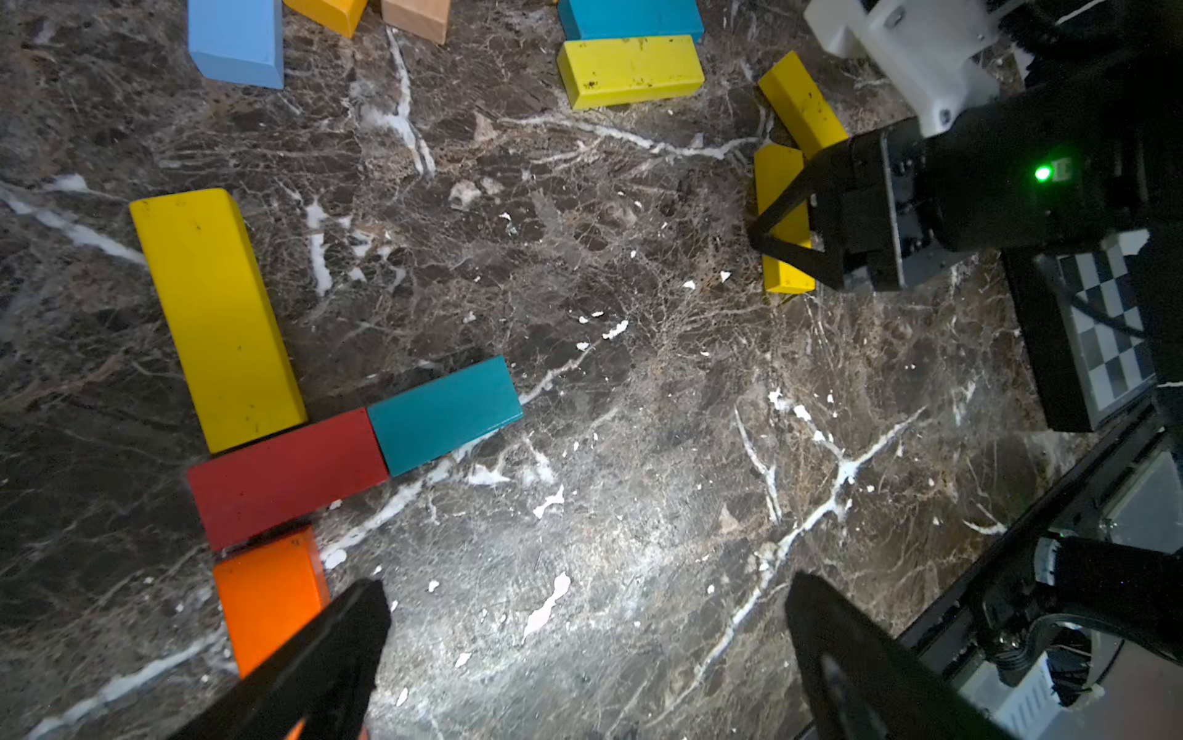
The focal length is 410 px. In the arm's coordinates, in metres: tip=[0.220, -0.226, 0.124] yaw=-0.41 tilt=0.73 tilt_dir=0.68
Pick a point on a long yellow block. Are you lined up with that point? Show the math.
Long yellow block: at (217, 315)
Spot straight below the gripper: (493, 511)
Error right in the image ≈ -0.108 m
Error up in the image ≈ 0.074 m
Image right, in the arm's axes = (cos(yaw), sin(yaw)) = (cos(-0.41), sin(-0.41)) = (0.917, -0.399)
Image up, in the arm's axes = (-sin(yaw), cos(yaw)) = (0.399, 0.917)
Move = error right * image right + error up * image up = -0.108 * (0.917, -0.399) + 0.074 * (0.399, 0.917) = (-0.070, 0.111) m
Target = tip + move = (0.220, -0.226) + (-0.070, 0.111) = (0.150, -0.115) m
Length of the move = sqrt((-0.070)^2 + 0.111^2) = 0.131 m
Lined up (within 0.02 m)? 0.131 >= 0.02, so no
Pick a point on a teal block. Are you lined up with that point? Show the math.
Teal block: at (445, 412)
Spot straight below the gripper: (493, 511)
Error right in the image ≈ -0.025 m
Error up in the image ≈ 0.043 m
Image right, in the arm's axes = (cos(yaw), sin(yaw)) = (cos(-0.41), sin(-0.41)) = (0.917, -0.399)
Image up, in the arm's axes = (-sin(yaw), cos(yaw)) = (0.399, 0.917)
Move = error right * image right + error up * image up = -0.025 * (0.917, -0.399) + 0.043 * (0.399, 0.917) = (-0.006, 0.049) m
Target = tip + move = (0.220, -0.226) + (-0.006, 0.049) = (0.214, -0.177) m
Length of the move = sqrt((-0.006)^2 + 0.049^2) = 0.049 m
Lined up (within 0.02 m)? 0.049 >= 0.02, so no
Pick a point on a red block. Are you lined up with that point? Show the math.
Red block: at (288, 476)
Spot straight below the gripper: (493, 511)
Error right in the image ≈ -0.080 m
Error up in the image ≈ 0.019 m
Image right, in the arm's axes = (cos(yaw), sin(yaw)) = (cos(-0.41), sin(-0.41)) = (0.917, -0.399)
Image up, in the arm's axes = (-sin(yaw), cos(yaw)) = (0.399, 0.917)
Move = error right * image right + error up * image up = -0.080 * (0.917, -0.399) + 0.019 * (0.399, 0.917) = (-0.066, 0.049) m
Target = tip + move = (0.220, -0.226) + (-0.066, 0.049) = (0.154, -0.177) m
Length of the move = sqrt((-0.066)^2 + 0.049^2) = 0.082 m
Lined up (within 0.02 m)? 0.082 >= 0.02, so no
